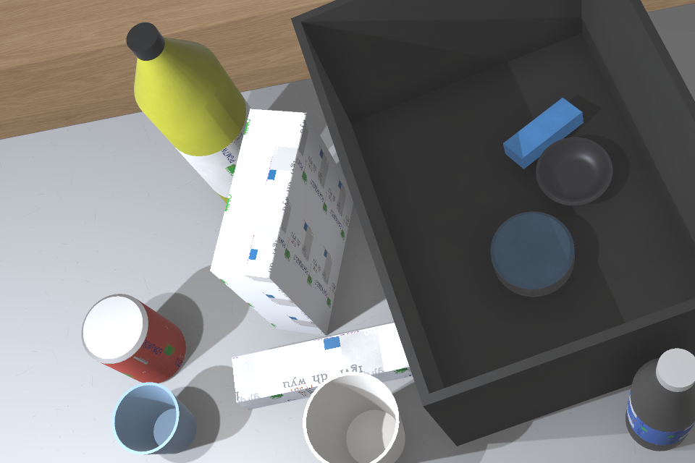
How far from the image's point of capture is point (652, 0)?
82.49 inches

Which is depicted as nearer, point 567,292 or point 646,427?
point 646,427

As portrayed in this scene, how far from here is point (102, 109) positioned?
91.77 inches

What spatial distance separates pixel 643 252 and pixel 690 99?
0.227m

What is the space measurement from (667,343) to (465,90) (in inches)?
15.91

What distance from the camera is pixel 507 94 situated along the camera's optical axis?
3.566 ft

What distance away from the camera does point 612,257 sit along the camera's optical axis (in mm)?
993

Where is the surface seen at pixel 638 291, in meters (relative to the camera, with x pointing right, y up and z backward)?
(0.296, -0.061, -0.975)

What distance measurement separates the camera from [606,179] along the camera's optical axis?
1.008 meters

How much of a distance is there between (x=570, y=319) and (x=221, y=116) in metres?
0.409

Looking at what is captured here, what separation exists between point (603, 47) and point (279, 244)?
0.421m

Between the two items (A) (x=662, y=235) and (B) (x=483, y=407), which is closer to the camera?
(B) (x=483, y=407)

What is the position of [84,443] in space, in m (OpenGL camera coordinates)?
(-0.291, -0.235, -1.058)

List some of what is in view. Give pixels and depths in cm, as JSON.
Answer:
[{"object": "bowl", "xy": [574, 171], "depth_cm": 103.2}, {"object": "block", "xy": [543, 132], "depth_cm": 102.8}]

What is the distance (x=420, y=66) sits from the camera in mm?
1055

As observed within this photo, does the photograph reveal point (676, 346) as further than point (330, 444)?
No

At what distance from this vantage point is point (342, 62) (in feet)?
3.297

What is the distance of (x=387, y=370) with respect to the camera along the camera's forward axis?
96.6cm
